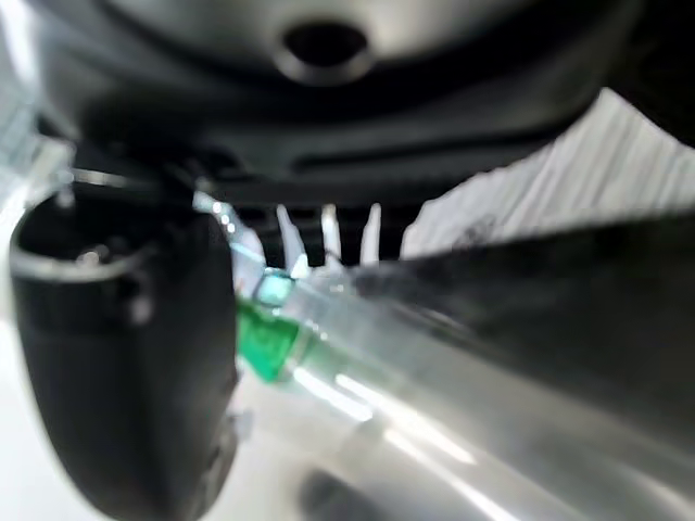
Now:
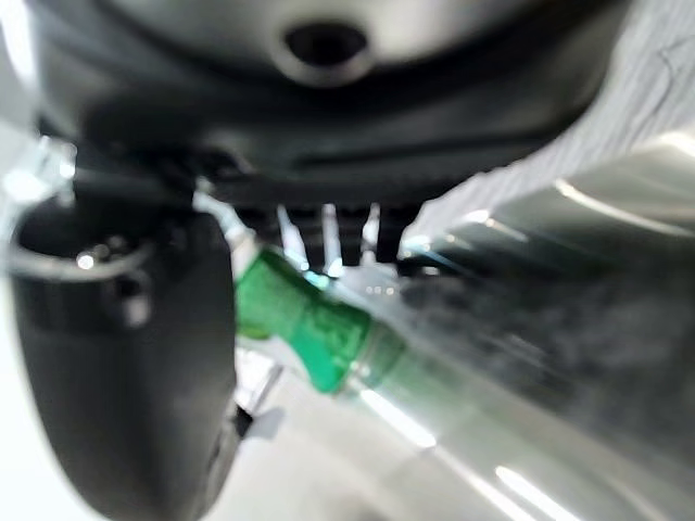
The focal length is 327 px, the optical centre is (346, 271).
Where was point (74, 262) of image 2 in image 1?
moved
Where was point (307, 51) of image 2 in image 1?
on the gripper
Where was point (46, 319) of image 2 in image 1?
on the gripper
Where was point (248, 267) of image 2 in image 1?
hidden
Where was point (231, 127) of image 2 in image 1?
on the gripper
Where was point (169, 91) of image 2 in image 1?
on the gripper
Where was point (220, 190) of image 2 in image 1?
on the gripper
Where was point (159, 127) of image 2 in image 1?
on the gripper
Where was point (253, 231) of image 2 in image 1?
on the gripper
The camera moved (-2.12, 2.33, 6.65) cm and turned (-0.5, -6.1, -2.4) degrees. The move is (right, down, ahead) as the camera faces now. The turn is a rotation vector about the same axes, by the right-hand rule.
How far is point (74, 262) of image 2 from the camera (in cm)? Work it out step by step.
Match in image 1: it moved, so can't triangulate
Depth ≈ 6.1 cm
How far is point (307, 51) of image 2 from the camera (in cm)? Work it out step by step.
Match in image 1: it moves with the camera, so can't triangulate
Depth ≈ 4.5 cm
